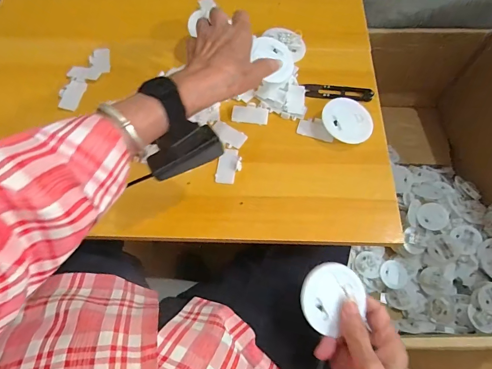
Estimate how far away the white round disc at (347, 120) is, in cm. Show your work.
Edge pixels: (321, 120), (373, 121)
Actual span ≈ 6.6 cm
Span in the image = √((373 − 321)² + (121 − 120)²) = 52 px
Focal length ≈ 330 px
Depth = focal length × actual span / span in the image = 330 × 6.6 / 52 = 41.9 cm
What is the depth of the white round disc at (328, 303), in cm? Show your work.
Edge pixels: (333, 262), (333, 338)
Actual span ≈ 7.5 cm
Span in the image = 338 − 262 = 76 px
Depth = focal length × actual span / span in the image = 330 × 7.5 / 76 = 32.6 cm
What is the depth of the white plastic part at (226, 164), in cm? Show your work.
Edge pixels: (228, 148), (228, 184)
Actual span ≈ 4.4 cm
Span in the image = 184 − 148 = 36 px
Depth = focal length × actual span / span in the image = 330 × 4.4 / 36 = 40.3 cm
